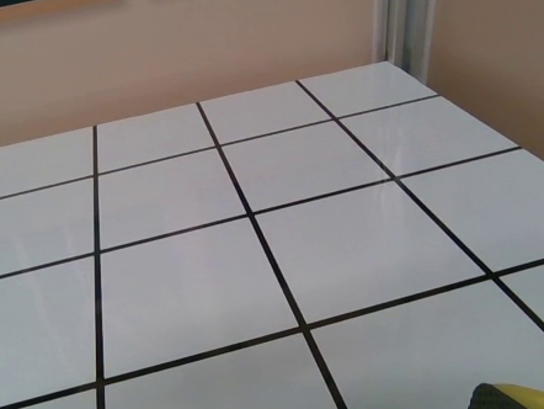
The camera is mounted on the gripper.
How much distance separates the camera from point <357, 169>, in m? 0.349 metres
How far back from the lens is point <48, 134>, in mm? 458 millimetres
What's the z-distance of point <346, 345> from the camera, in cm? 22.5 centimetres
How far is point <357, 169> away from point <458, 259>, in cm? 10.5 centimetres
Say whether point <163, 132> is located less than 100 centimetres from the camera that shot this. yes
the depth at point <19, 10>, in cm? 40.2 centimetres
